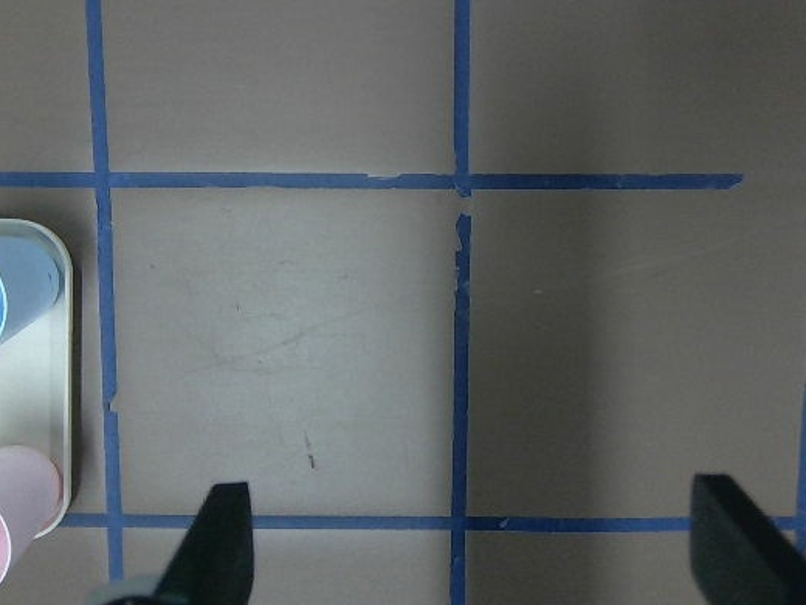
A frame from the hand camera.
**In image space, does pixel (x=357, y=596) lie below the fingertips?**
Yes.

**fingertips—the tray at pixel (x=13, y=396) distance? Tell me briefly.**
44.5 centimeters away.

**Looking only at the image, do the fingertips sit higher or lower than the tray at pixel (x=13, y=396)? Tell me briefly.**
In the image, the fingertips appear lower than the tray at pixel (x=13, y=396).

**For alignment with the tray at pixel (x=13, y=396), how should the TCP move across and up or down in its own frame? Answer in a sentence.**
Move 29.1 centimeters left and 9.1 centimeters down.

